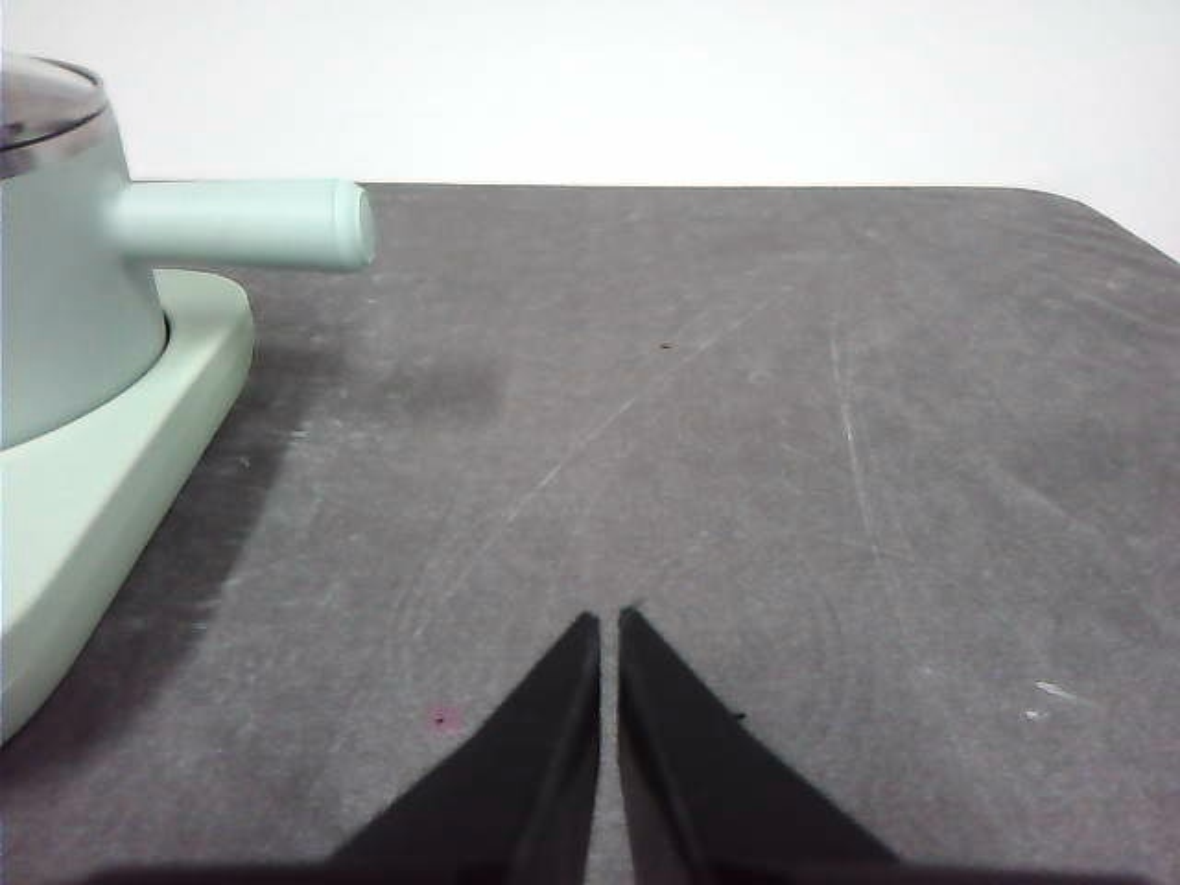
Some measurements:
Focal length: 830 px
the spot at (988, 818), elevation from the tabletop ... 0 centimeters.
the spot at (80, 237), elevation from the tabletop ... 11 centimeters.
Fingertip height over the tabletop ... 12 centimeters.
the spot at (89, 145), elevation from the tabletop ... 14 centimeters.
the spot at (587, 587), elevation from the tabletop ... 0 centimeters.
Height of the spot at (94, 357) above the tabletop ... 7 centimeters.
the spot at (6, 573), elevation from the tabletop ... 6 centimeters.
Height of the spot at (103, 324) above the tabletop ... 8 centimeters.
